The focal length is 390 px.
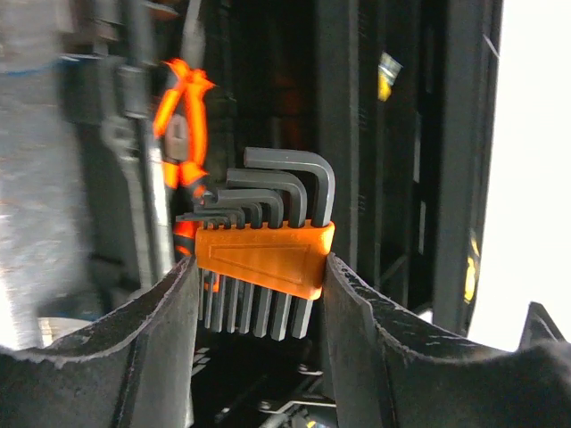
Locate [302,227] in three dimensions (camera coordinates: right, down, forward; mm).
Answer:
(6, 5, 142)

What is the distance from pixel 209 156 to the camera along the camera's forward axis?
370 millimetres

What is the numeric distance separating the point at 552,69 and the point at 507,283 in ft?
1.17

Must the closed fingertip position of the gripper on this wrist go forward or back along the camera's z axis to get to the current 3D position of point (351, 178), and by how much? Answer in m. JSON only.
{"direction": "forward", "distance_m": 0.117}

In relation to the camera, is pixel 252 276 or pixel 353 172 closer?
pixel 252 276

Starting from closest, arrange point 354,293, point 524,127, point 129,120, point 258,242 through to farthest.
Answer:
point 354,293 < point 258,242 < point 129,120 < point 524,127

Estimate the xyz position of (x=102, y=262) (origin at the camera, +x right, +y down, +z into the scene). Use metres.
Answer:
(-0.135, 0.036, 0.277)

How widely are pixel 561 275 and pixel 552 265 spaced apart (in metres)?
0.02

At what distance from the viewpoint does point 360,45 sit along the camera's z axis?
288 millimetres

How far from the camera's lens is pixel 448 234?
1.076 feet

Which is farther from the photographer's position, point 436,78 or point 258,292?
point 436,78

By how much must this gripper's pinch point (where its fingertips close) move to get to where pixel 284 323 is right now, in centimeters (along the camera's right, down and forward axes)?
(0.8, 2.4, 0.2)

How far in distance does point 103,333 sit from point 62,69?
0.24 metres

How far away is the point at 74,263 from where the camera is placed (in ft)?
0.91

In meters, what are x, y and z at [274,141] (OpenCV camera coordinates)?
(-0.012, -0.071, 0.379)

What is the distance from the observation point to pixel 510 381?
32mm

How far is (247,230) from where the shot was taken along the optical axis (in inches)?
5.61

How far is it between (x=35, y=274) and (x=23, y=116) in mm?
105

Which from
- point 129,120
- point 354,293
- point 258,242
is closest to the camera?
point 354,293

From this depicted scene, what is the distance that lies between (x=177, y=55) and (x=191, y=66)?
0.01 m

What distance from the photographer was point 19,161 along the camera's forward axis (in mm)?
239

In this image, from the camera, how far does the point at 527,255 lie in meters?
0.67

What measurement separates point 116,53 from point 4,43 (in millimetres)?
107

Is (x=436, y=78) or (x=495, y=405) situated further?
(x=436, y=78)

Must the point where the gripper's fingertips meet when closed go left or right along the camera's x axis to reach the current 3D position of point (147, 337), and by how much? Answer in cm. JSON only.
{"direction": "left", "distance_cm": 1.8}

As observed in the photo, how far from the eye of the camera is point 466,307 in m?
0.35

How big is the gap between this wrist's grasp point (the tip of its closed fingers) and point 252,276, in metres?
0.008
